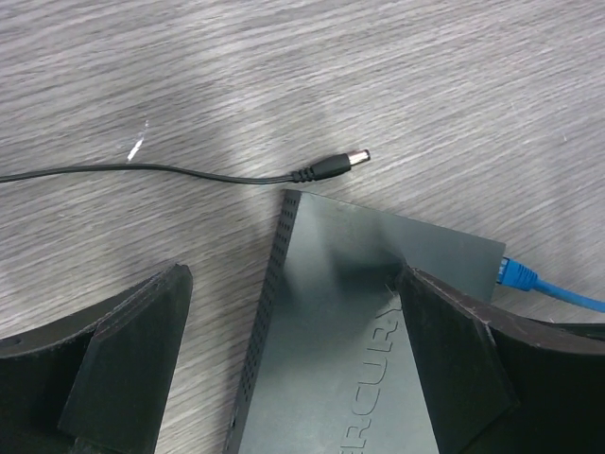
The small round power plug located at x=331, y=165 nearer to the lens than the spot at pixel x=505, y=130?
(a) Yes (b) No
(a)
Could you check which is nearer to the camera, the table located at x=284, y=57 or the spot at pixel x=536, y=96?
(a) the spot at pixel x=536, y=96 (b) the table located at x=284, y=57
(b)
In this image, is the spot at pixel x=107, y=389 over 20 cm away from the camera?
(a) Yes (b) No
(b)
